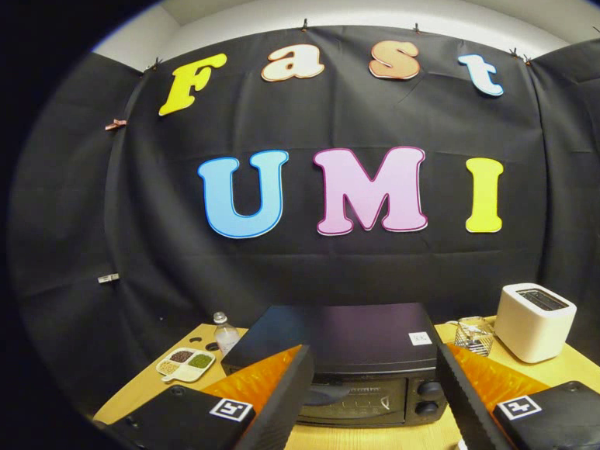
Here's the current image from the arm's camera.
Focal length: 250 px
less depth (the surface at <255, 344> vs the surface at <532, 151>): the surface at <255, 344>
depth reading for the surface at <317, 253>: 79.3 cm
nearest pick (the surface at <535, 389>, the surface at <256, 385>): the surface at <535, 389>
